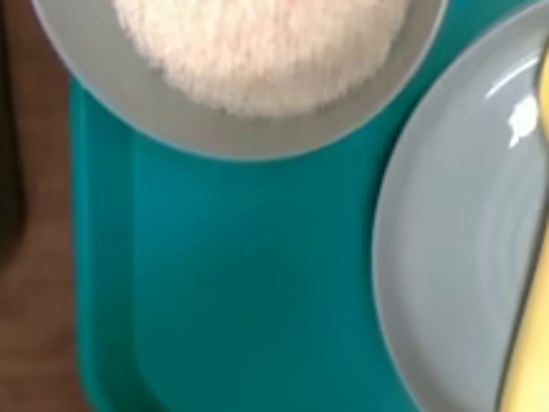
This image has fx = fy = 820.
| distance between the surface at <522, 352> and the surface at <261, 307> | 9.6 centimeters. |
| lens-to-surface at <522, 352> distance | 28.0 centimeters. |
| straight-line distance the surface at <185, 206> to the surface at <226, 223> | 1.5 centimeters. |
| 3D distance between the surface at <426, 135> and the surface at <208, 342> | 11.1 centimeters. |
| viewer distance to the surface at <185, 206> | 30.5 centimeters. |
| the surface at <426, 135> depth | 27.4 centimeters. |
